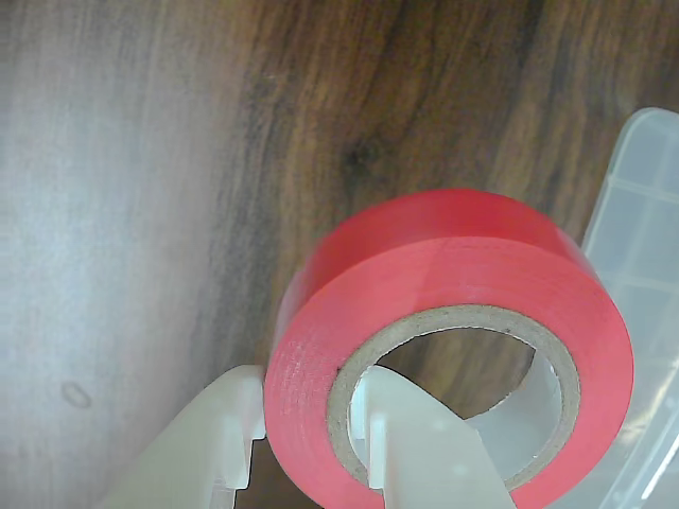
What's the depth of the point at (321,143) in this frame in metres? Roughly 0.175m.
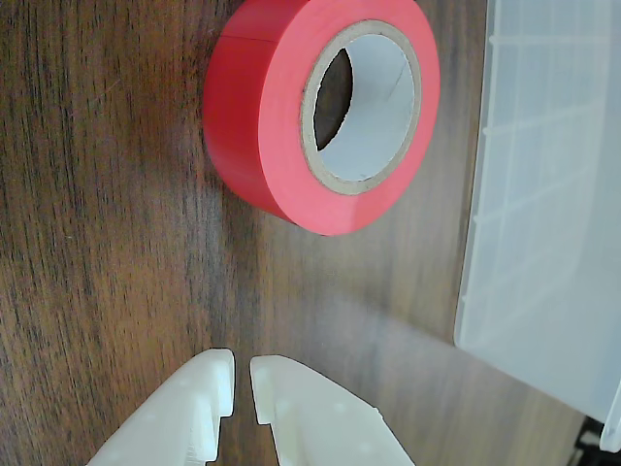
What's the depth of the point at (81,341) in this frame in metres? Roughly 0.121m.
